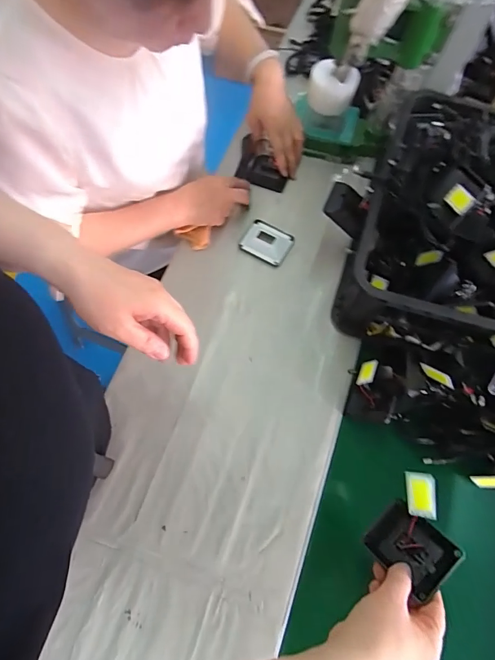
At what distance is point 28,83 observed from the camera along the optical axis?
41.7cm

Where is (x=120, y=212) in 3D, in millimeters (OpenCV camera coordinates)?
(-205, -190, 617)

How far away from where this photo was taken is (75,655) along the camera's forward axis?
0.442m

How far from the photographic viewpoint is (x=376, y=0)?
1.614 ft

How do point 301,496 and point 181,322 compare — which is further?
point 301,496

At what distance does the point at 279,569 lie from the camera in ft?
1.628

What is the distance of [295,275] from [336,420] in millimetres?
247

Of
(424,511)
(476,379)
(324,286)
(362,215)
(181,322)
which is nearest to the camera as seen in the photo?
(181,322)

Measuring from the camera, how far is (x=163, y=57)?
1.634ft

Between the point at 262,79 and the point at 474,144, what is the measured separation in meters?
0.341

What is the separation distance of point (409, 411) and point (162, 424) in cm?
35.8

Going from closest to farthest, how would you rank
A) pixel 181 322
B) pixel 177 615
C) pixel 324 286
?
1. pixel 181 322
2. pixel 177 615
3. pixel 324 286

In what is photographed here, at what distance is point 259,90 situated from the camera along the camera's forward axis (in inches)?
25.83

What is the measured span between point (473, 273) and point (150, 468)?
522 millimetres

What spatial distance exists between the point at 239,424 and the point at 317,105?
0.580m

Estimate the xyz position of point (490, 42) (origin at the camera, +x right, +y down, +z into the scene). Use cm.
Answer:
(48.2, -57.2, 80.2)

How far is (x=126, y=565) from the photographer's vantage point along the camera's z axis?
0.494 meters

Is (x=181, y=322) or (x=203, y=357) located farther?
(x=203, y=357)

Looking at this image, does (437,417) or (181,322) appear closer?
(181,322)

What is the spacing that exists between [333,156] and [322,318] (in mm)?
344

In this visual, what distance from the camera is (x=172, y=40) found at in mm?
414

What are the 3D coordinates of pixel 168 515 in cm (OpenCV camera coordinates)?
(-10.7, 25.0, 51.6)

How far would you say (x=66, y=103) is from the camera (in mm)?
447
